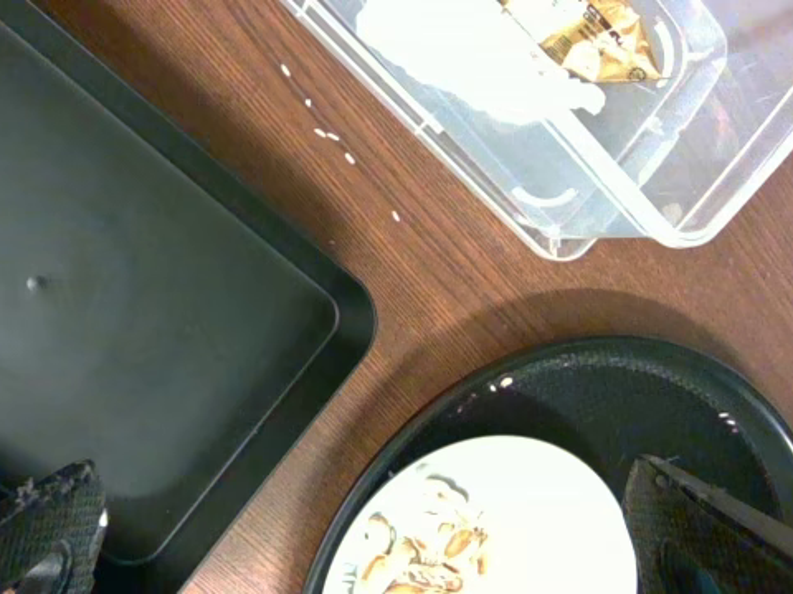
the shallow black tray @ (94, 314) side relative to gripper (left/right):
left
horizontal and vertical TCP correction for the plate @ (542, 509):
right: 100mm, then down: 173mm
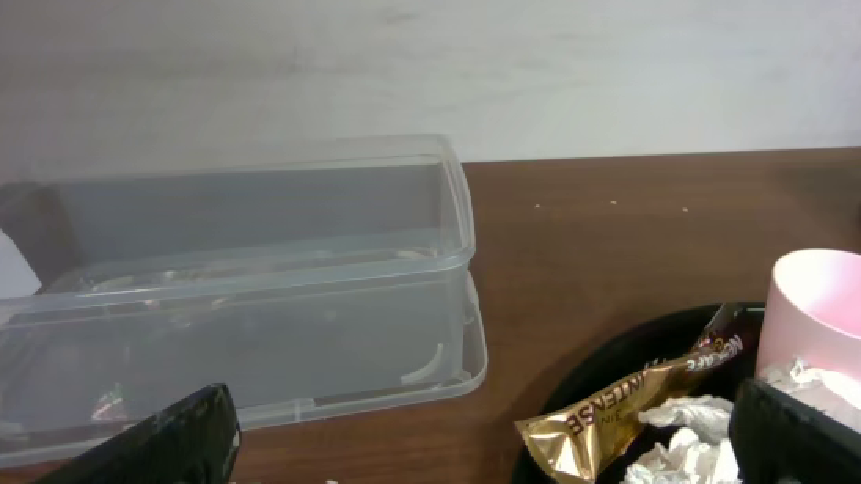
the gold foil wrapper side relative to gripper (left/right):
right
